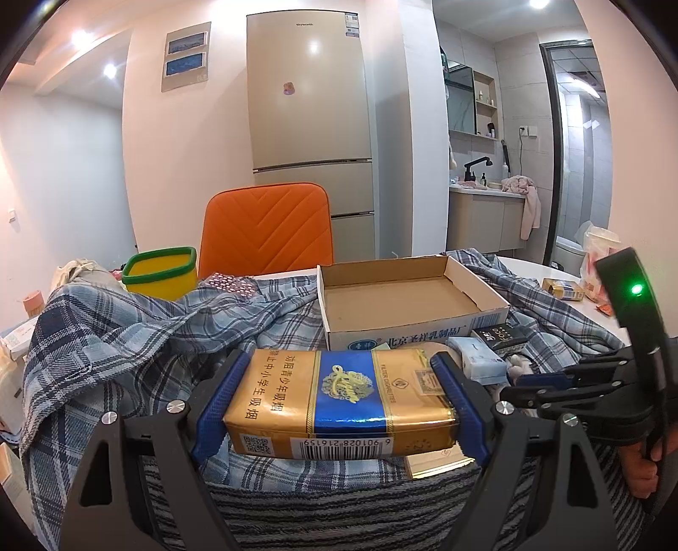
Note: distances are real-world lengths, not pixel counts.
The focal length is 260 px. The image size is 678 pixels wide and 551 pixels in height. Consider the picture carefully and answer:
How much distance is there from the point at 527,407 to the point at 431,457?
85 millimetres

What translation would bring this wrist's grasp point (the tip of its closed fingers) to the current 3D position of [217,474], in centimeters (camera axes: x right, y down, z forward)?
(-9.1, 11.0, 1.1)

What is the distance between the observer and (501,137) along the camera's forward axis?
1.641 meters

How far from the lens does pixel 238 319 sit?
318mm

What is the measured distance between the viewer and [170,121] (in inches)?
44.46

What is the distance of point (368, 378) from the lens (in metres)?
0.102

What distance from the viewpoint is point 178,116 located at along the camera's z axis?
1.131 meters

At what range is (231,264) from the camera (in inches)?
24.46

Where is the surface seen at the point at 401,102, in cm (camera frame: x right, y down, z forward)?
(34.5, -96.4, 112.2)

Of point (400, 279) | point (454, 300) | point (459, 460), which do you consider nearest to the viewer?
point (459, 460)

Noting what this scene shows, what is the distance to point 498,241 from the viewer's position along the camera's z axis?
153.0 cm

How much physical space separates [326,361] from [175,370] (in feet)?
0.660

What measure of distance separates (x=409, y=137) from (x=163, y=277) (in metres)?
1.279

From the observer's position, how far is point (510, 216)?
145.7 centimetres

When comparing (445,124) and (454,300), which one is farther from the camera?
(445,124)

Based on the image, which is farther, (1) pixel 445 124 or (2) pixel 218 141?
(2) pixel 218 141

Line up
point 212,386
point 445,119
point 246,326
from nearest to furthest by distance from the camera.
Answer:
point 212,386, point 246,326, point 445,119

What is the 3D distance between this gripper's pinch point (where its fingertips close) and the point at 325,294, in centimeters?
28.9

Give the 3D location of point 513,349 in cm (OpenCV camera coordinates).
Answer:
(20.9, 7.9, 25.2)

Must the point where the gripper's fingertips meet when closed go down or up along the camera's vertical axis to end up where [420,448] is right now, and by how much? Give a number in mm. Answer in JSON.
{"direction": "down", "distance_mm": 27}

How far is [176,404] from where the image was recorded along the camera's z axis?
0.068 m

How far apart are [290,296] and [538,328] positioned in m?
0.393

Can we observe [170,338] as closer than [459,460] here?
No

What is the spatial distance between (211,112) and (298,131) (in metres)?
0.752

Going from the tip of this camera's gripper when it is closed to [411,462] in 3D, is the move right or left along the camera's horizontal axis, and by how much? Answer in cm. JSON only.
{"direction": "right", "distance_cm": 5.1}

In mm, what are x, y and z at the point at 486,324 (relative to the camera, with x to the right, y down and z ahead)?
(191, 53, 292)

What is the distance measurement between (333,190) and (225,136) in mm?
828
